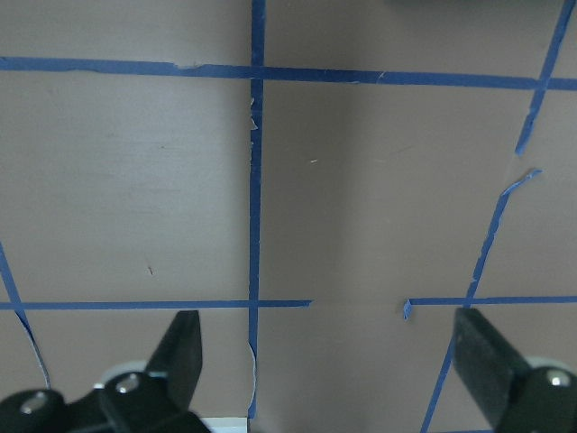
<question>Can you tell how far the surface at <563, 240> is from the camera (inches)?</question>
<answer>~17.2 in.</answer>
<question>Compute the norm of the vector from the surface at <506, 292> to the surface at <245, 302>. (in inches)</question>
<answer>~11.3 in.</answer>
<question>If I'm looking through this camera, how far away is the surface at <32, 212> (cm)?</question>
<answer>~37.1 cm.</answer>
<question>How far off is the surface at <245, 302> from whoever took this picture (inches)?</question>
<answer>~17.5 in.</answer>
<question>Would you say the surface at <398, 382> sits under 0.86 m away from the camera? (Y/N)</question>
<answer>Y.</answer>
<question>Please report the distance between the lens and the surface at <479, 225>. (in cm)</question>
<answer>~42.0 cm.</answer>
